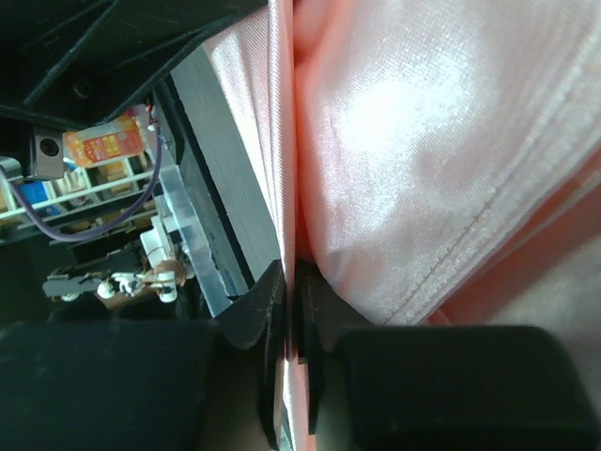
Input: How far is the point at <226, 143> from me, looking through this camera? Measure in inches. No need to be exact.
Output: Seen from the camera, the point at <226, 143> lies at a depth of 9 inches.
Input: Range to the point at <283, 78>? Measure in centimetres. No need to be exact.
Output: From where the picture was taken, the point at <283, 78> is about 10 centimetres away.
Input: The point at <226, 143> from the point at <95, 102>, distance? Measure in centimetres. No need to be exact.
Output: The point at <226, 143> and the point at <95, 102> sit about 10 centimetres from each other.
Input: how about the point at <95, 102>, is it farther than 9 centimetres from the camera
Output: yes
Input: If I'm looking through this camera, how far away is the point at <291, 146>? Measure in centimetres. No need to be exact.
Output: The point at <291, 146> has a depth from the camera of 11 centimetres.
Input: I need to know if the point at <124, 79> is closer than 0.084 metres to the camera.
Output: no
